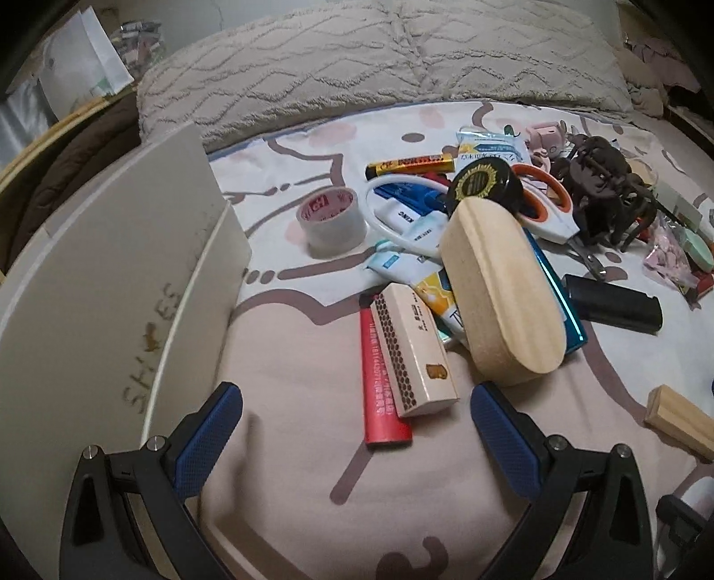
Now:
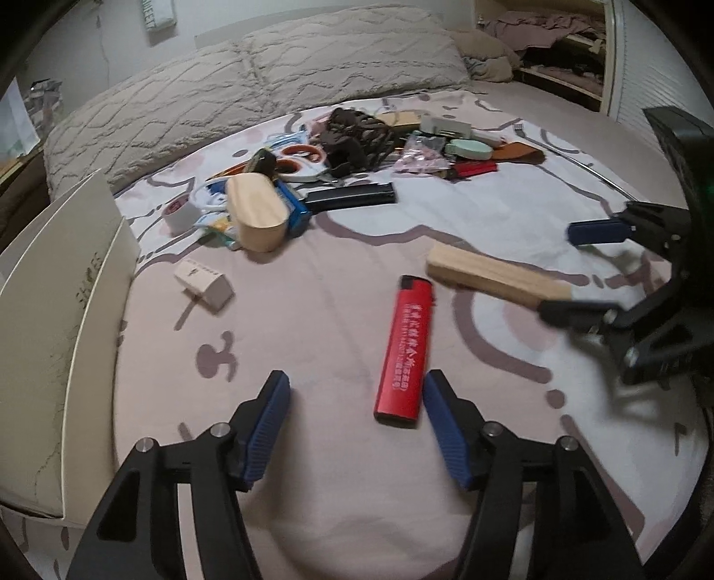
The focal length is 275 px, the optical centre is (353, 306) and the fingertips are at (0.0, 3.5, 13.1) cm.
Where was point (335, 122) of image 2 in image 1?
[593, 158]
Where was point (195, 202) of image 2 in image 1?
[365, 213]
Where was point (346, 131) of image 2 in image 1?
[613, 183]
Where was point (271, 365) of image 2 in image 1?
out of view
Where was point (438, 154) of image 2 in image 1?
[684, 255]
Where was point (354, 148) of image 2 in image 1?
[616, 212]
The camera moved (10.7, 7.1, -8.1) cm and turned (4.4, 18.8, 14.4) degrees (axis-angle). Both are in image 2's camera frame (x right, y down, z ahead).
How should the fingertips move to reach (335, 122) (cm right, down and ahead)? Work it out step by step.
In image 1: (593, 158)
Lens distortion: too large to triangulate
Depth by eye ≈ 23.9 cm
Right of the camera ≈ -1.9 cm
Down from the camera ≈ -19.2 cm
Offset = (right, down, depth) - fingertips = (-1.9, -19.2, 23.9) - (0.0, 3.5, 13.1) = (-1.9, -22.7, 10.8) cm
Between the fingers? no
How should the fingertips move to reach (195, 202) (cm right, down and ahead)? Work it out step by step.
In image 1: (365, 213)
Lens distortion: too large to triangulate
Depth by eye ≈ 22.0 cm
Right of the camera ≈ -15.4 cm
Down from the camera ≈ -10.1 cm
Offset = (right, down, depth) - fingertips = (-15.4, -10.1, 22.0) - (0.0, 3.5, 13.1) = (-15.4, -13.6, 8.9) cm
Between the fingers? no
